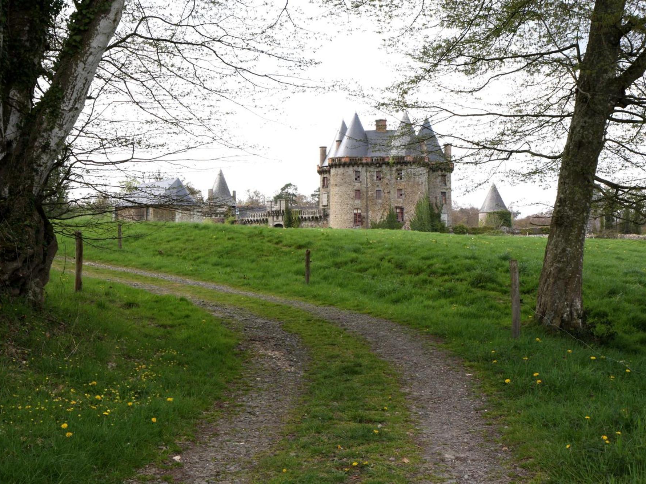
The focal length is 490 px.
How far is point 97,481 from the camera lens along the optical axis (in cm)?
370

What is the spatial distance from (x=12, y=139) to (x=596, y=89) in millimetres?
9332

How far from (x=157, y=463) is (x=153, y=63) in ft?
22.4

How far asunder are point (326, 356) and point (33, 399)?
4.48m

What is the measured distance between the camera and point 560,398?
5.56 metres

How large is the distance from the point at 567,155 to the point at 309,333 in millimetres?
5799

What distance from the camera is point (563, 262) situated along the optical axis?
29.2ft

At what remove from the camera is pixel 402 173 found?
1258 centimetres

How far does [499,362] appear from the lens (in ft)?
23.7

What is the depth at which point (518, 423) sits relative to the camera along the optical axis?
16.9ft

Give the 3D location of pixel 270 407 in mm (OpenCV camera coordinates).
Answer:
(-628, 1970, 5832)

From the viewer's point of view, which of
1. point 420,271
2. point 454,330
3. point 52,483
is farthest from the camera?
point 420,271

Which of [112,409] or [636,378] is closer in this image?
[112,409]

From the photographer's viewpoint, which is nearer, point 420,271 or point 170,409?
point 170,409

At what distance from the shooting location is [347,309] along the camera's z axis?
475 inches

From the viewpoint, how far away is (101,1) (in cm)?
664

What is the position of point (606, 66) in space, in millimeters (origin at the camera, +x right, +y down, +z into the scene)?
(4839, -2994, 8472)

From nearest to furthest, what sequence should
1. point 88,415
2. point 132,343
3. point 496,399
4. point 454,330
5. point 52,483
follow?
point 52,483
point 88,415
point 496,399
point 132,343
point 454,330

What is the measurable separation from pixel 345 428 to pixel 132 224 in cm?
532

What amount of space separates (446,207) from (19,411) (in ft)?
189

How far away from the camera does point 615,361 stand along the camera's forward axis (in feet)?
22.8

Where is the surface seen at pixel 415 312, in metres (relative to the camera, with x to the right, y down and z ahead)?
(2.08, 1.59, 11.07)

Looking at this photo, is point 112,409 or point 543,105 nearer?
point 112,409
